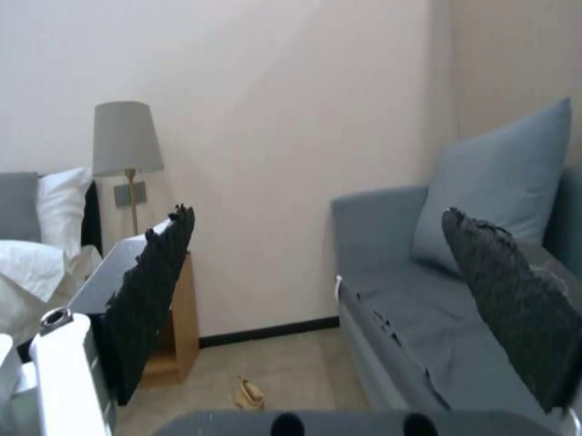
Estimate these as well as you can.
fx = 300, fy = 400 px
Q: Determine whether point x=556, y=234 is located at a distance greater than 200 centimeters from the camera. (Y/N)
A: N
Q: Tell me if point x=438, y=89 is nearer to the camera than 400 centimeters. (Y/N)
A: Y
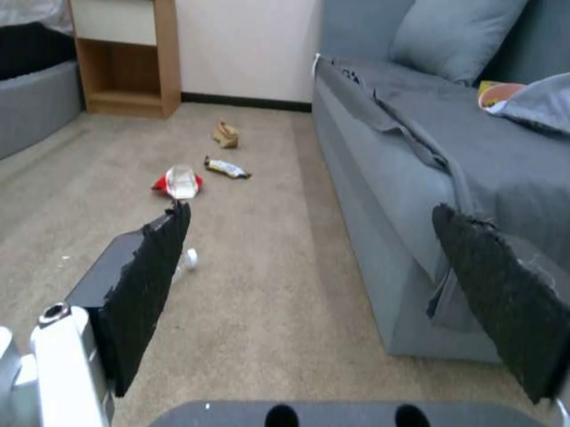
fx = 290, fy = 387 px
Q: Determine whether point x=203, y=296 is located at a distance greater than 40 centimeters from the camera. (Y/N)
A: Y
Q: Tell me if point x=180, y=99 is nearer to the camera than 100 centimeters. (Y/N)
A: N
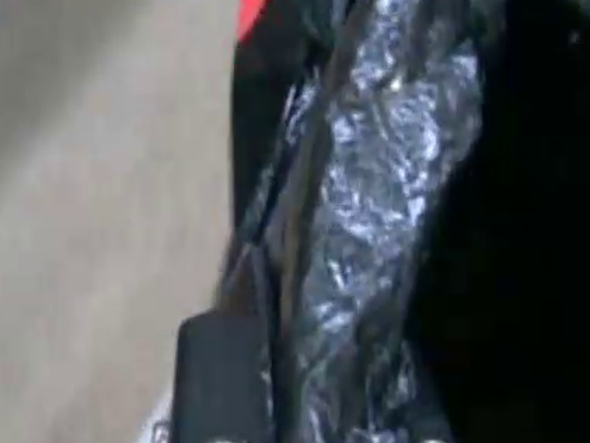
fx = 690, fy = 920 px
Q: Determine whether point x=77, y=201 is located at a distance greater than 20 centimeters from the camera. (Y/N)
A: Y
Q: Tell me if point x=135, y=274 is nearer to the camera than 20 centimeters. (Y/N)
A: N
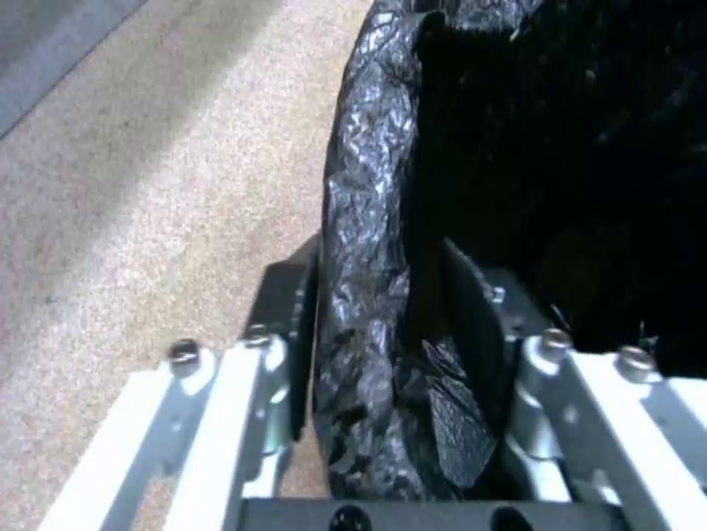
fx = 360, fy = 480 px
Q: Determine whether point x=47, y=74 is located at a distance greater than 60 centimeters from the camera. (Y/N)
A: N
Q: Tell me if point x=389, y=58 is nearer to the camera than 28 centimeters. (Y/N)
A: Y
